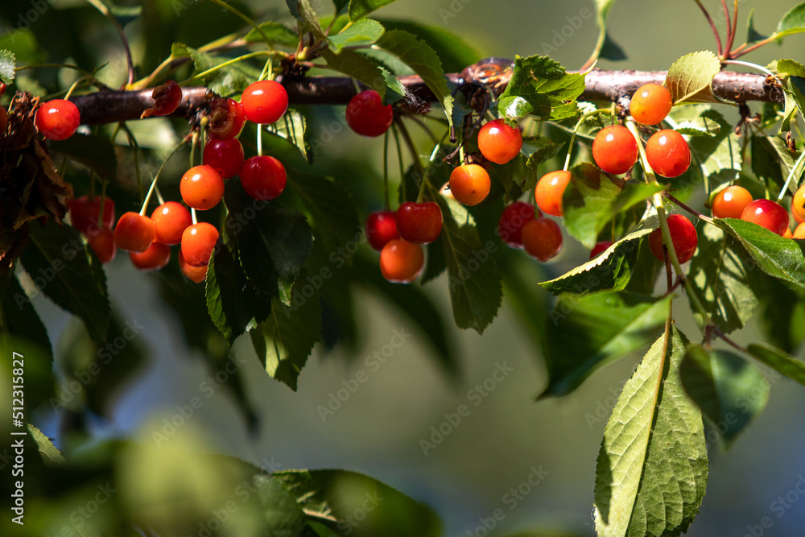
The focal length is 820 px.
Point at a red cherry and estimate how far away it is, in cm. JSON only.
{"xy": [264, 101], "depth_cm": 30.9}
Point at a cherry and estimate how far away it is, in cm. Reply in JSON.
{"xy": [677, 237], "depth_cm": 29.1}
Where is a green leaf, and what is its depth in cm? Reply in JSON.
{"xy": [600, 333], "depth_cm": 25.0}
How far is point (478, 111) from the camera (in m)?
0.337
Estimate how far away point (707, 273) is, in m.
0.372
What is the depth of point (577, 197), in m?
0.271
